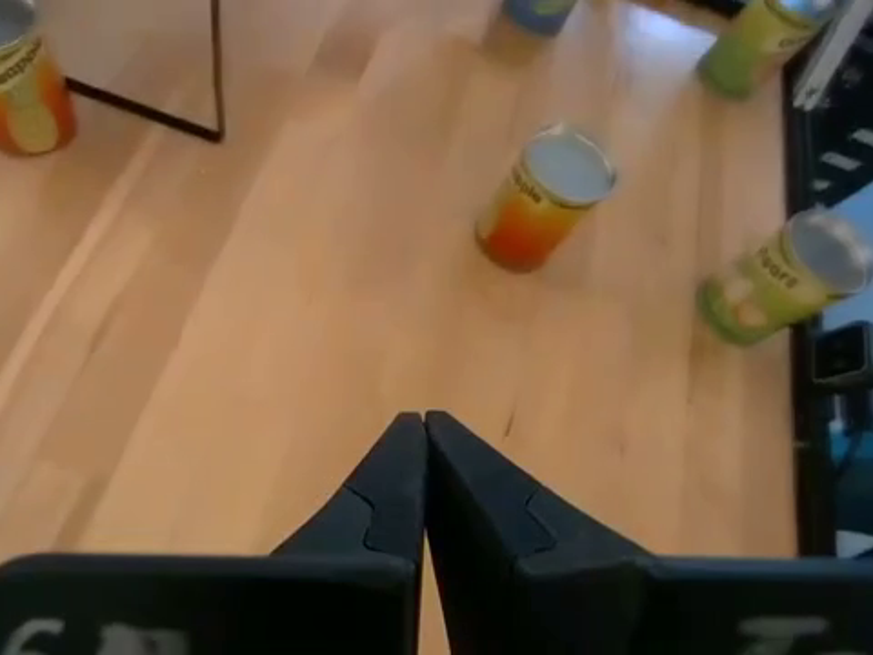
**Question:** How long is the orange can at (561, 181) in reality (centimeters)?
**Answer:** 11.0 cm.

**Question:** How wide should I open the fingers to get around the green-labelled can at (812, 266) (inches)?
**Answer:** I'd put it at 2.4 in.

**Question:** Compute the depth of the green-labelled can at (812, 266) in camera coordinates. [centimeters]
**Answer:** The green-labelled can at (812, 266) sits about 40.4 cm away.

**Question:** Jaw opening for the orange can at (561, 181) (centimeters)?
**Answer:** Best guess: 5.8 cm.

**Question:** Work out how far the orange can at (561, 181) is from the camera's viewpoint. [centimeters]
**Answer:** Estimated at 39.5 cm.

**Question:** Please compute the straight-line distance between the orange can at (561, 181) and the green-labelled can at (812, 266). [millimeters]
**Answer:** About 187 mm apart.

